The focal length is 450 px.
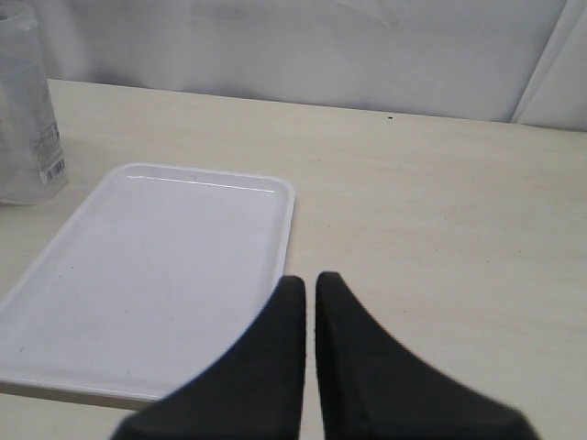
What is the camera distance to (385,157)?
0.551 meters

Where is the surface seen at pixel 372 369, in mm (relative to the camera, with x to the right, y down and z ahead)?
(12, 26, 70)

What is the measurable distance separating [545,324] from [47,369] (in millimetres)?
354

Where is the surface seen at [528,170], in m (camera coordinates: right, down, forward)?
(0.284, -0.037, 0.549)

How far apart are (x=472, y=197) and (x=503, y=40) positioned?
25.9 cm

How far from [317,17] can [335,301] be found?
0.580m

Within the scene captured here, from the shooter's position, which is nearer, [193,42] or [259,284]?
[259,284]

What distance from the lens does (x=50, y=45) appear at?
0.655 meters

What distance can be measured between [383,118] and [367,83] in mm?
57

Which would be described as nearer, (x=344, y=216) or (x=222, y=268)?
(x=222, y=268)

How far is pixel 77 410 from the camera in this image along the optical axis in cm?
26.5

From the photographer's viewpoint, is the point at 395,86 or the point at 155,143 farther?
the point at 395,86

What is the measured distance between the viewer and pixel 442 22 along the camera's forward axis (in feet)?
1.982

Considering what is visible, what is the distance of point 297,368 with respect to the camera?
74 mm

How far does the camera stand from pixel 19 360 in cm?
28.7

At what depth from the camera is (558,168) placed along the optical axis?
1.840 ft

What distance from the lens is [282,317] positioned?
0.295 feet

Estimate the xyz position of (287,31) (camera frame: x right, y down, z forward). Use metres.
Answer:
(-0.007, -0.234, 0.622)

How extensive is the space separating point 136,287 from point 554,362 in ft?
1.018

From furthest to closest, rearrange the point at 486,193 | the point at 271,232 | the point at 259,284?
the point at 486,193 > the point at 271,232 > the point at 259,284

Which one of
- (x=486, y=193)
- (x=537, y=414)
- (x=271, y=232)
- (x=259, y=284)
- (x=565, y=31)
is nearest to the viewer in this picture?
(x=537, y=414)

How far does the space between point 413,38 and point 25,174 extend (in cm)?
49.6

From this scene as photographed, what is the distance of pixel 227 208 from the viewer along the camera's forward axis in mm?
437
